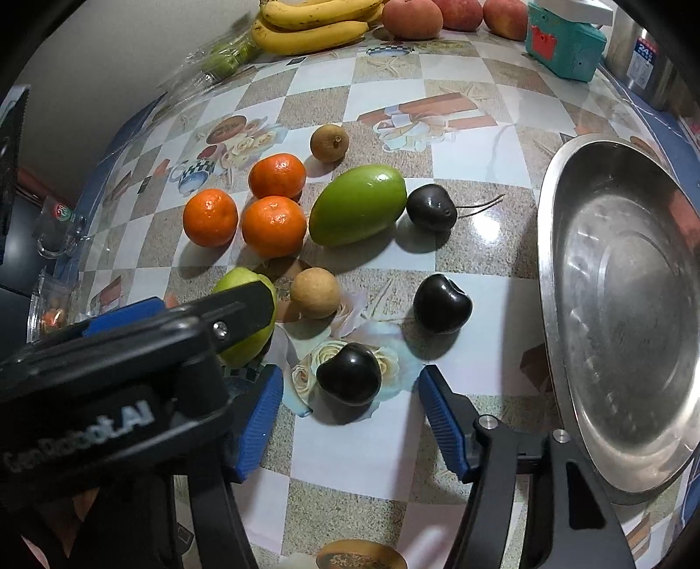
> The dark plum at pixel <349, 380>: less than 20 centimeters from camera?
Yep
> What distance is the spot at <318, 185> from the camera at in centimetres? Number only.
16.8
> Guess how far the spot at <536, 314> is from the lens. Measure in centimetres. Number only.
11.7
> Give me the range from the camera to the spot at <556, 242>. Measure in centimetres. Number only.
10.5
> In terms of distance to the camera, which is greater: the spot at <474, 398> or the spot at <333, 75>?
spot at <333, 75>
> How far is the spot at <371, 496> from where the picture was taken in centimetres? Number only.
11.5
